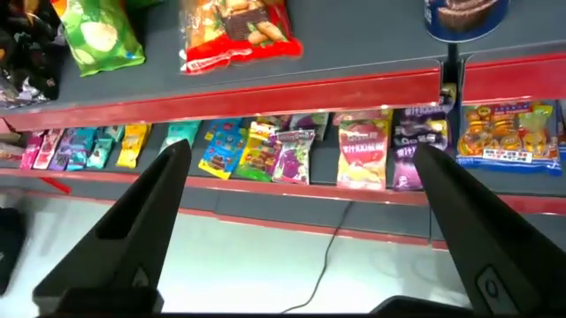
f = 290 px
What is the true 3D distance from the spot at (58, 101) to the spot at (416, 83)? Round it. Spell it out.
sixty centimetres
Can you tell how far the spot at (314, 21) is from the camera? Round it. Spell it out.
thirty-four centimetres
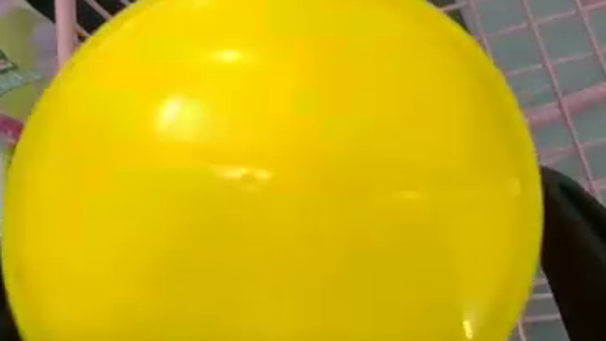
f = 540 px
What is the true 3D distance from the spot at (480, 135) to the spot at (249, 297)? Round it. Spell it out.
four centimetres
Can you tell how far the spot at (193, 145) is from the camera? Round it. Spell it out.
seven centimetres
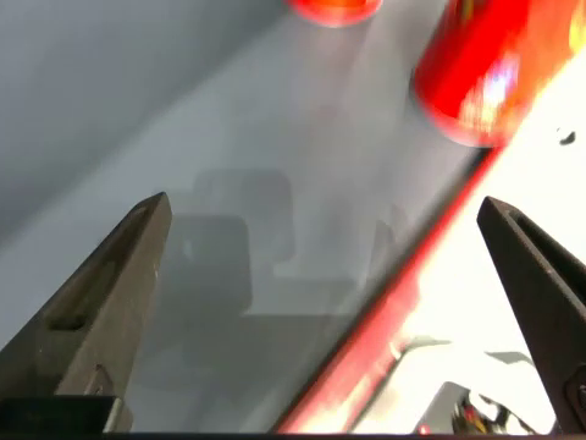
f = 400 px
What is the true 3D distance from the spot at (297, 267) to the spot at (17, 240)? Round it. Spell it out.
thirteen centimetres
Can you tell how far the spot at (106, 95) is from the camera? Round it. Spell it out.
twenty-two centimetres
